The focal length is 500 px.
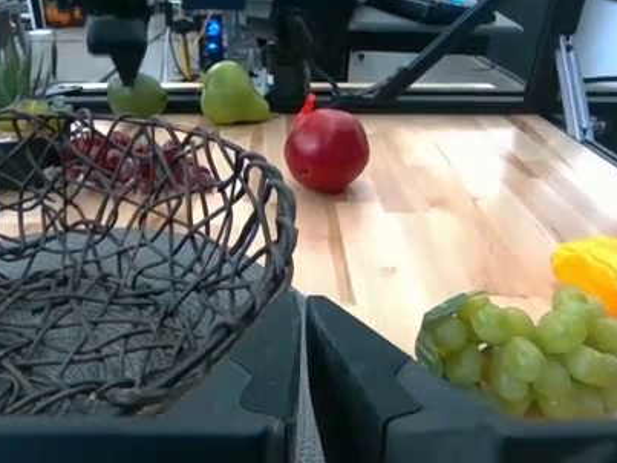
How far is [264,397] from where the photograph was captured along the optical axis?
0.062 metres

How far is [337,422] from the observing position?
8.0 centimetres

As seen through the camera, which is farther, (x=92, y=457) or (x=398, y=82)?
(x=398, y=82)

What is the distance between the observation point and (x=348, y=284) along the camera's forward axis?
0.324 metres

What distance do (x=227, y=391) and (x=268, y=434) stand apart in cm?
2.8

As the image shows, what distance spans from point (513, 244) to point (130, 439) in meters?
0.374

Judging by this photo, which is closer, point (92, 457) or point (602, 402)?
point (92, 457)

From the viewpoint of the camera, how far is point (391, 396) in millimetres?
64

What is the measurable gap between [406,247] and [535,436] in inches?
13.03

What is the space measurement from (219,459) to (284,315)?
0.188ft

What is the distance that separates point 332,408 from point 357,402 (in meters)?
0.013

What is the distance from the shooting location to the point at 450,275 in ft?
1.120

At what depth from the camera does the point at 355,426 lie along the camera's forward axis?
0.231ft

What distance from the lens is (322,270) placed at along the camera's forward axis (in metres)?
0.333

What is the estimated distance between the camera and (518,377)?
245mm

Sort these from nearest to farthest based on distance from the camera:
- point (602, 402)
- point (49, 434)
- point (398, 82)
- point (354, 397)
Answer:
point (49, 434) < point (354, 397) < point (602, 402) < point (398, 82)

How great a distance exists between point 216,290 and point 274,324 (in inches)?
8.45

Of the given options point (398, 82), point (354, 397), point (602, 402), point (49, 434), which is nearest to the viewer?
point (49, 434)

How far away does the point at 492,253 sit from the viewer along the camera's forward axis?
36.5cm

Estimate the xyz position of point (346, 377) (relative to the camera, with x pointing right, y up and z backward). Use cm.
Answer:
(0.5, -2.2, -7.4)

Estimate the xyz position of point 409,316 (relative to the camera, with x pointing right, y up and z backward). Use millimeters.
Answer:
(59, -51, -304)

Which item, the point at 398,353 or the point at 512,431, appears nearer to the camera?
the point at 512,431

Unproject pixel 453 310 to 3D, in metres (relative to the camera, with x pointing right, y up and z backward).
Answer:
(0.074, -0.041, -0.265)
